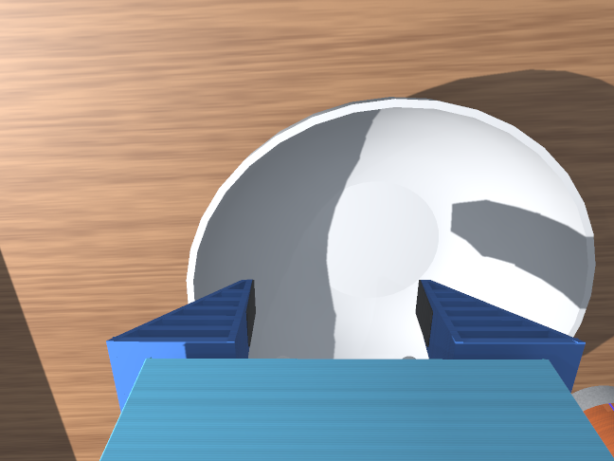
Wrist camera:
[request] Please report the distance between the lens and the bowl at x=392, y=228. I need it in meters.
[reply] 0.269 m.
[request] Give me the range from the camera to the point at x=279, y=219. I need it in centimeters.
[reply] 26.2 cm.
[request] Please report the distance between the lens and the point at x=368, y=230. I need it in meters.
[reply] 0.269 m.
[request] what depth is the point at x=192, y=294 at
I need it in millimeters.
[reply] 220 mm.
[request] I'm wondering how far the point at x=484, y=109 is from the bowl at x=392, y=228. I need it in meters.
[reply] 0.075 m.
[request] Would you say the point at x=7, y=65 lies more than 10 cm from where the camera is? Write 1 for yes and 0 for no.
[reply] 1
